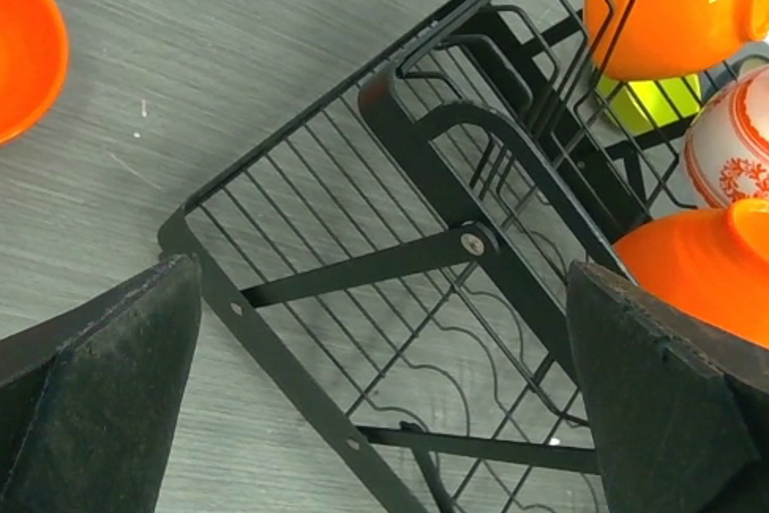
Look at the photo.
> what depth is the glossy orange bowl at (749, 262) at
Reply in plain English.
It's roughly 22.0 cm from the lens.
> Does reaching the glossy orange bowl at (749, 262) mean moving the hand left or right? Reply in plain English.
The glossy orange bowl at (749, 262)? right.
